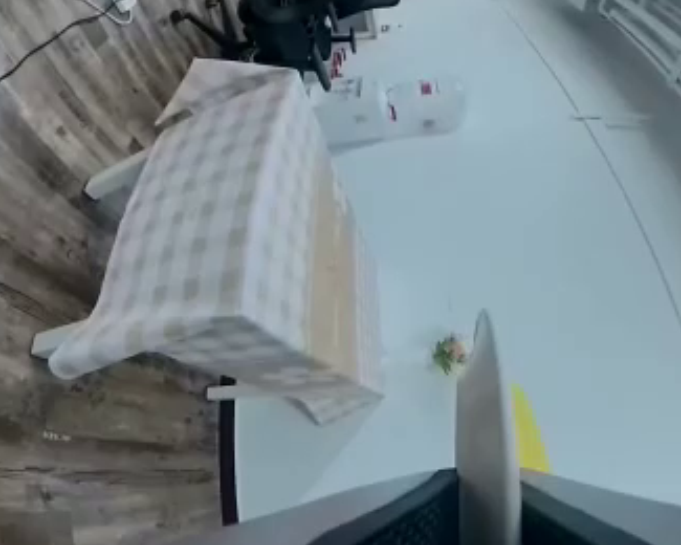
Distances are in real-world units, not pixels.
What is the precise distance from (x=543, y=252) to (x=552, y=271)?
0.11m

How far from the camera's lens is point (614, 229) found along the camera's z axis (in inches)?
46.60

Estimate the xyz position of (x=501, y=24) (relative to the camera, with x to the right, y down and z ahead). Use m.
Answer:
(1.440, -2.722, 2.656)

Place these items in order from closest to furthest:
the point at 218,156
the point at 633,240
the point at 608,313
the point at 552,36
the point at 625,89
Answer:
the point at 218,156
the point at 608,313
the point at 633,240
the point at 625,89
the point at 552,36

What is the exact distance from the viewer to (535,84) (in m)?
1.95

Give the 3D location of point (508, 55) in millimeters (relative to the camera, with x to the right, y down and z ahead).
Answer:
(1274, -1956, 2244)

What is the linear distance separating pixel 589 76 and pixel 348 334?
282.7cm

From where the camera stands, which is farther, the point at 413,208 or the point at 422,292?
the point at 413,208

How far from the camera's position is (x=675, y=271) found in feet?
3.16

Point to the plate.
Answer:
(482, 481)

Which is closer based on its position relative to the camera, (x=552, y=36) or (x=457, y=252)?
(x=457, y=252)

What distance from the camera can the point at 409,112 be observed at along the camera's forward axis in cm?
183.2

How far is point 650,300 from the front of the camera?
0.95 meters

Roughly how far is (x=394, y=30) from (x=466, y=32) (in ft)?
2.39

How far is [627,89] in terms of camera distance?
1.70 metres

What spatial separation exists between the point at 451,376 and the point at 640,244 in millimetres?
1189

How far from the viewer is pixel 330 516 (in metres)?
0.07

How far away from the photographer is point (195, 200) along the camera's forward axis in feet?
1.96
